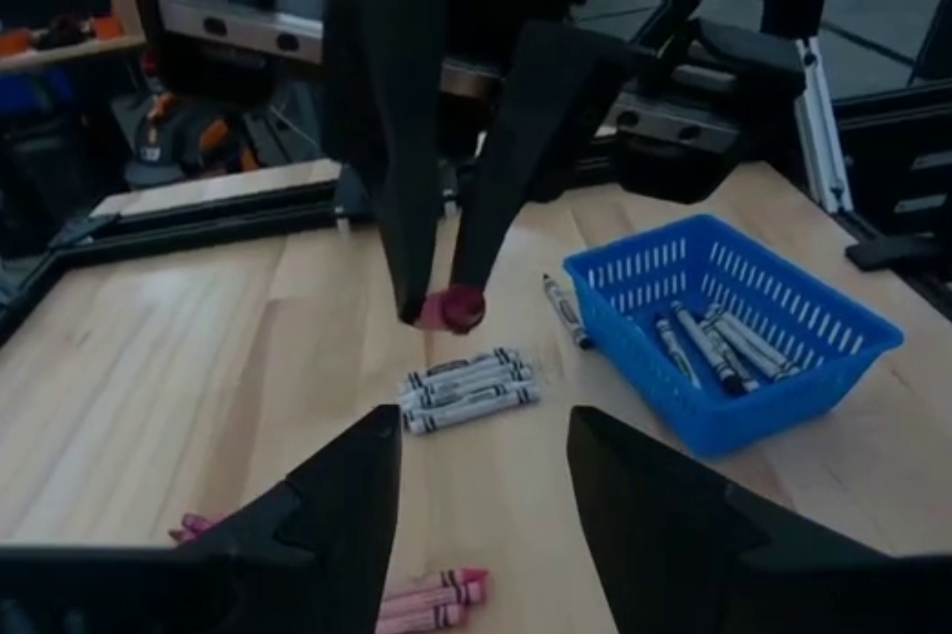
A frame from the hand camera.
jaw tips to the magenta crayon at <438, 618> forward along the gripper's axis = 11.2 cm
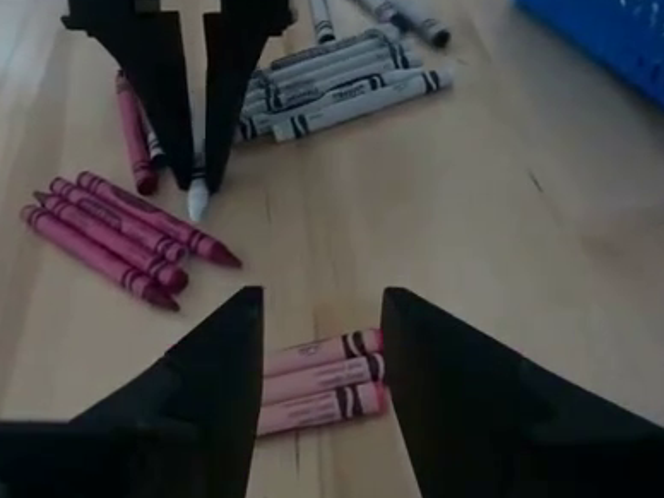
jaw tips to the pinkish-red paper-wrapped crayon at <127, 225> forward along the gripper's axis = 11.0 cm
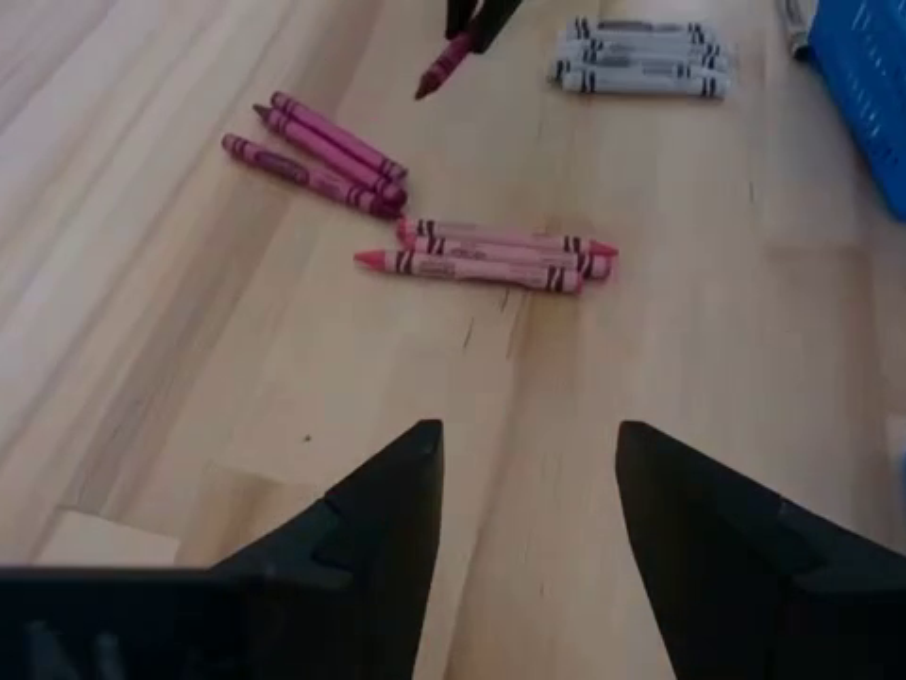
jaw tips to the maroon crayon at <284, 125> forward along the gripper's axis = 20.0 cm
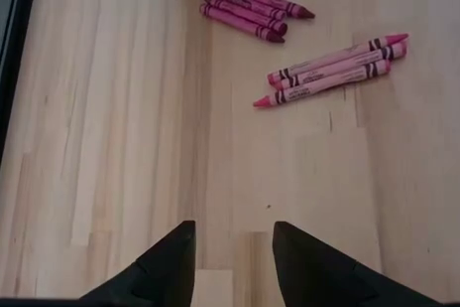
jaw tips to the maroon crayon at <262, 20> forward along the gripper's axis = 18.7 cm
